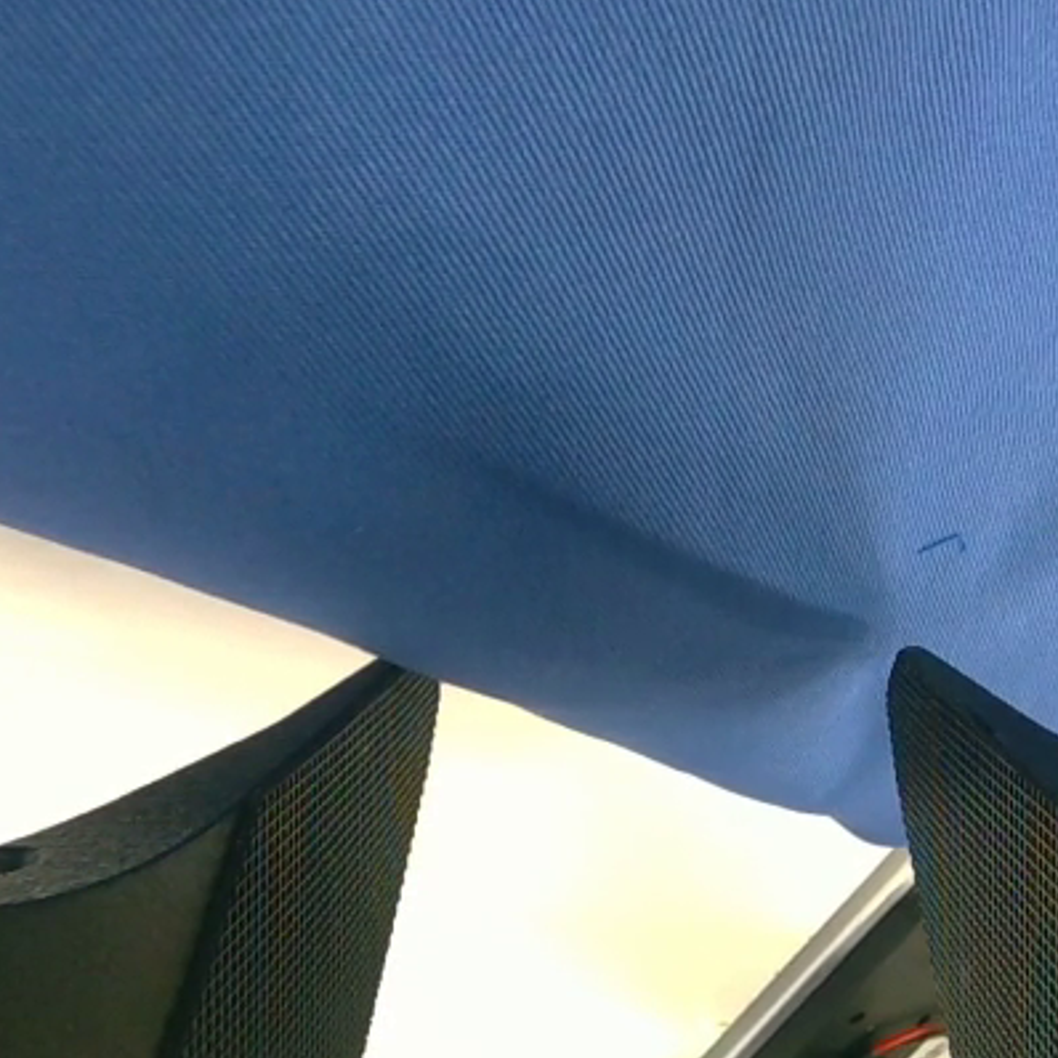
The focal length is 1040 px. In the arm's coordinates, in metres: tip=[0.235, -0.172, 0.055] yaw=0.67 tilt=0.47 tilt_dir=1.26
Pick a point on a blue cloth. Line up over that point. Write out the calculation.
Blue cloth: pixel (641, 309)
Going straight down, the gripper lands at: (661, 679)
Gap right in the image ≈ -0.005 m
Gap up in the image ≈ 0.059 m
Image right, in the arm's axes = (cos(yaw), sin(yaw)) = (cos(0.67), sin(0.67)) = (0.784, 0.621)
Image up, in the arm's axes = (-sin(yaw), cos(yaw)) = (-0.621, 0.784)
Move = gap right × image right + gap up × image up = -0.005 × (0.784, 0.621) + 0.059 × (-0.621, 0.784) = (-0.041, 0.043) m
Goal = tip + move = (0.235, -0.172) + (-0.041, 0.043) = (0.194, -0.129) m
Length of the move = √((-0.041)² + 0.043²) = 0.059 m
Lined up to begin with (within 0.02 m)? 0.059 ≥ 0.02, so no
